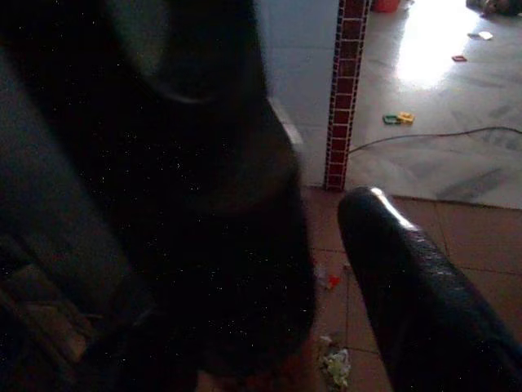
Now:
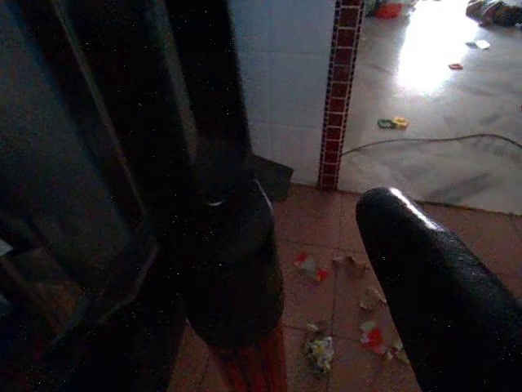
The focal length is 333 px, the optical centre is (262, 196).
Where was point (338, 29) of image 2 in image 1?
[342, 21]
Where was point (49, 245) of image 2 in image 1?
[40, 262]
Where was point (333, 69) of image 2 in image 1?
[339, 64]
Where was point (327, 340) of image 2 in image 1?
[342, 353]
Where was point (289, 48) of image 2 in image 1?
[291, 43]
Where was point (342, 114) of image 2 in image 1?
[349, 111]
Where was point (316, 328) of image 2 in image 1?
[329, 340]
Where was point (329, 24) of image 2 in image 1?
[334, 16]
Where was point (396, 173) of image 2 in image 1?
[405, 171]
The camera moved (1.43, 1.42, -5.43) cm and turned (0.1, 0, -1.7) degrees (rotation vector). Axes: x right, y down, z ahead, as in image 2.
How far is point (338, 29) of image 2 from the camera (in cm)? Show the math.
Match in image 1: (342, 21)
Lens distortion: small
With the camera's turn undone = (342, 21) rotated by (-0.1, 0, 1.7) degrees = (347, 24)
Disparity in x = 347 − 338 = 9 px, too small to triangulate
Depth by eye ≈ 90.2 cm
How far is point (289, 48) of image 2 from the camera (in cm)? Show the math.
Match in image 1: (291, 43)
Lens distortion: small
With the camera's turn undone = (291, 43) rotated by (-0.1, 0, 1.7) degrees = (295, 45)
Disparity in x = 295 − 289 = 6 px, too small to triangulate
Depth by eye ≈ 96.1 cm
